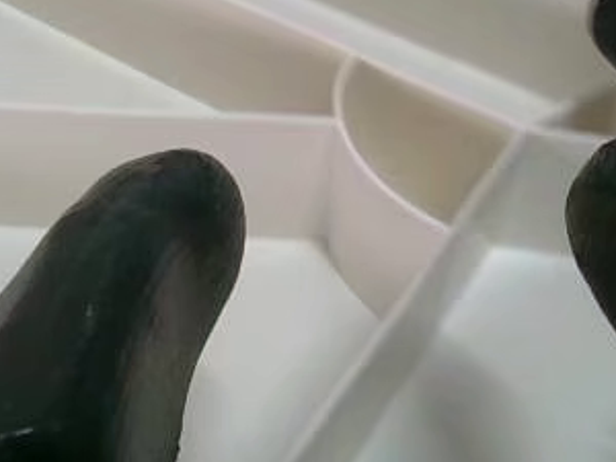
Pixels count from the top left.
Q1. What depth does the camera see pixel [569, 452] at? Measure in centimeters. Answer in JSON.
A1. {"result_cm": 13.1}

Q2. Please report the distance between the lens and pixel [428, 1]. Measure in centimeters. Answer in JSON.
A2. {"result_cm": 16.4}

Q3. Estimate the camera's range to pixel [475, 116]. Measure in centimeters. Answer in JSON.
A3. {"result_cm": 15.4}

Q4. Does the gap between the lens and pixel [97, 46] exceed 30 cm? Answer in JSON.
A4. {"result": false}

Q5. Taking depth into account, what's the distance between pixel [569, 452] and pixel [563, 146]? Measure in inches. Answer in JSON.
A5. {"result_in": 2.0}

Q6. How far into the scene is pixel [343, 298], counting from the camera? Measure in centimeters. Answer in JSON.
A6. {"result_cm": 15.1}

